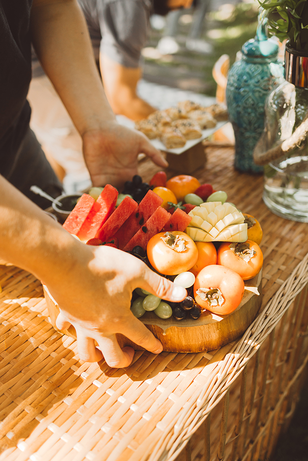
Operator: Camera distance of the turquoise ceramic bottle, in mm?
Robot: Around 983 mm.
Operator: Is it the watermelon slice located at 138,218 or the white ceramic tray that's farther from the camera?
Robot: The white ceramic tray.
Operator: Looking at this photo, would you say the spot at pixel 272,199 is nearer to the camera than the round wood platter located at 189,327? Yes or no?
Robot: No.
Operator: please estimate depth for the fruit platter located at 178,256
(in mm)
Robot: Around 676 mm.
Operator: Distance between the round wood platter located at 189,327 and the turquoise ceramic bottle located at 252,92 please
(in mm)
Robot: Around 542 mm.
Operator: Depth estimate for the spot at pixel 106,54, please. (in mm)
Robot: Around 1457 mm.
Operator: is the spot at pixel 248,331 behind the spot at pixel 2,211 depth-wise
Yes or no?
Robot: Yes.
